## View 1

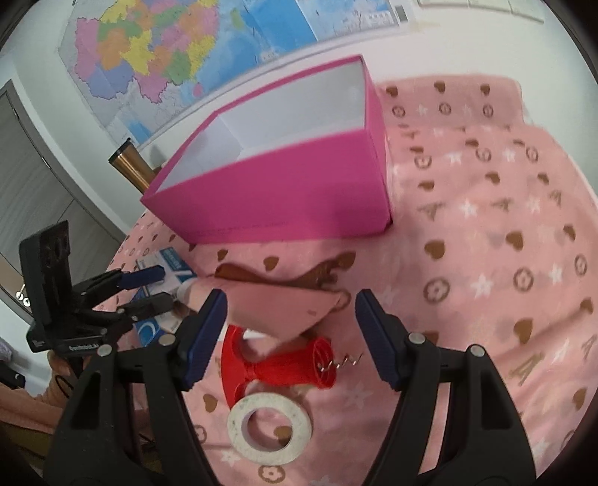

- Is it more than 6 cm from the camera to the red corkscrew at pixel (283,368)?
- Yes.
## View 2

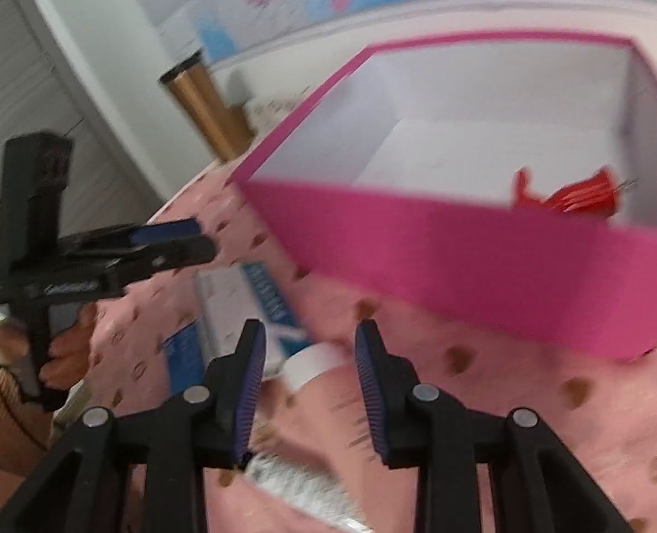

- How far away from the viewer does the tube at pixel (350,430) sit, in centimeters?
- 16.0 cm.
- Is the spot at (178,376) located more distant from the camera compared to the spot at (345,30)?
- No.
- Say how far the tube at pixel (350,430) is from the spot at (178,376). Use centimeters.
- 13.5 cm.
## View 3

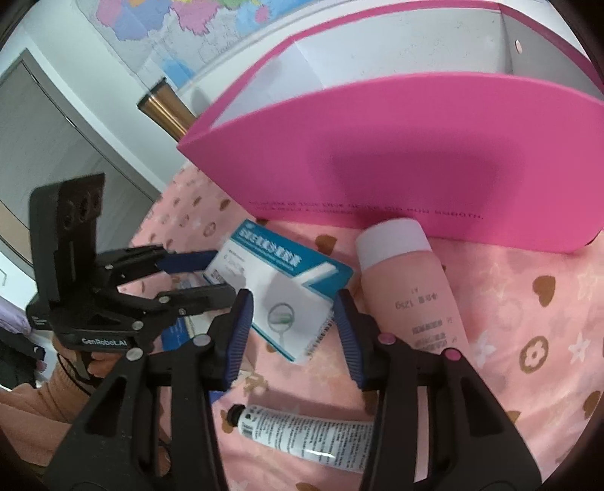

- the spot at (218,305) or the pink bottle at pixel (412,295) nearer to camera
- The pink bottle at pixel (412,295).
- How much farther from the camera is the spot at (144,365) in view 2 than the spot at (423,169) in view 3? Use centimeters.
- 18.9 cm.
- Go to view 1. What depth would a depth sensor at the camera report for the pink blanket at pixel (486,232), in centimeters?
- 13.9 cm.
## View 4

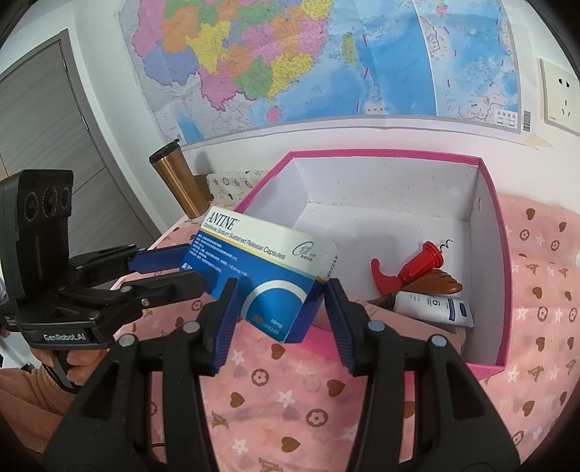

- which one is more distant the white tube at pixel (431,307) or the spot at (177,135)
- The spot at (177,135).
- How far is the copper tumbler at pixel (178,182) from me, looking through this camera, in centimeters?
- 45.8 cm.
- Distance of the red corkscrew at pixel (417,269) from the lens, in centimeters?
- 20.7 cm.
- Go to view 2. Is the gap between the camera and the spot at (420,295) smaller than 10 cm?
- No.
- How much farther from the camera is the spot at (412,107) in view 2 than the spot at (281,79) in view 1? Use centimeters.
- 5.6 cm.
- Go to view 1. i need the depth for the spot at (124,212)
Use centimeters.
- 106.6 cm.
